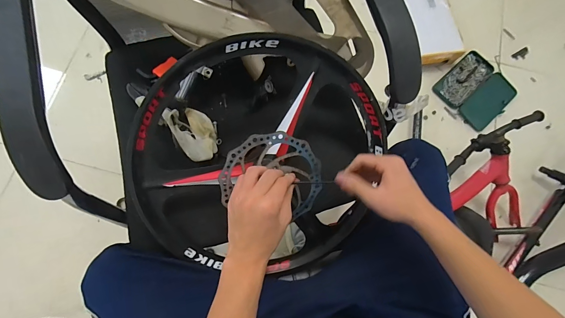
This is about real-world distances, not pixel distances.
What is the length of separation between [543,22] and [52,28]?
188.0cm

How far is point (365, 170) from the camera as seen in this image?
1.339 feet

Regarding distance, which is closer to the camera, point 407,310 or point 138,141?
point 138,141

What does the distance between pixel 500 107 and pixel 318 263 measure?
1.001 metres

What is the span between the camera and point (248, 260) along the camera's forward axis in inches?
13.70

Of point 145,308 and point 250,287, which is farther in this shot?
point 145,308

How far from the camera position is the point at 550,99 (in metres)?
1.211

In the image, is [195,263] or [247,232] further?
[195,263]

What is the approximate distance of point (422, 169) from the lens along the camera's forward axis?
551 millimetres

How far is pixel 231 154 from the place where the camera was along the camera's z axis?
404mm

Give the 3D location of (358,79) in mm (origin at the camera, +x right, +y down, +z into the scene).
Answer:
(118, -123, 448)

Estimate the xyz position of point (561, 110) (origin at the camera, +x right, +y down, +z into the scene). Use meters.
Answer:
(1.180, -0.204, 1.219)

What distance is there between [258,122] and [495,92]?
40.16 inches

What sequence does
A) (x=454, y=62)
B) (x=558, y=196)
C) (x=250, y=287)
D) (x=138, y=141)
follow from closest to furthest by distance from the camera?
(x=250, y=287)
(x=138, y=141)
(x=558, y=196)
(x=454, y=62)

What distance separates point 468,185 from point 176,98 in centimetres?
86.5

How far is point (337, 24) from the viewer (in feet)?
1.575

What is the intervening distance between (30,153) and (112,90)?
0.920ft

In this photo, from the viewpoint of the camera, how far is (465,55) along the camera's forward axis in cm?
112.4

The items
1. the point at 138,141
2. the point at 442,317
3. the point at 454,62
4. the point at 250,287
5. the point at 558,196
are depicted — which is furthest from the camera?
the point at 454,62

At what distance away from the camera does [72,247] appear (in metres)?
0.937

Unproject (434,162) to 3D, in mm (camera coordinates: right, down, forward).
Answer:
(298, 6, 567)

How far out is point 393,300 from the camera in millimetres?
488

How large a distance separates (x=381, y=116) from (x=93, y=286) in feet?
1.772
